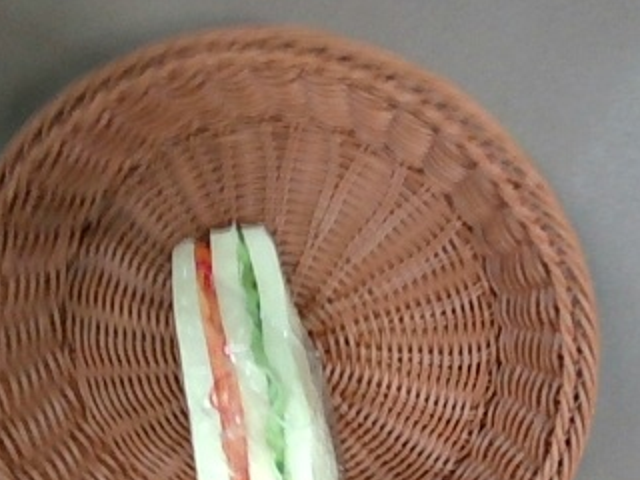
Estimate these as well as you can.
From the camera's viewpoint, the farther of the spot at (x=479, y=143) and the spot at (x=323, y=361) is the spot at (x=323, y=361).
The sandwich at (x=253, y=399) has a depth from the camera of 30.7 cm.
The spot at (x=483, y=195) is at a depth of 33.7 cm.
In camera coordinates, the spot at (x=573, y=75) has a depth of 36.2 cm.
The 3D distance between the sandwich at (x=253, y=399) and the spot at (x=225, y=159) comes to 12.1 cm.
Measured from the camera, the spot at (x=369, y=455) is 38.9 cm away.
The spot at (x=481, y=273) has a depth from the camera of 37.2 cm.
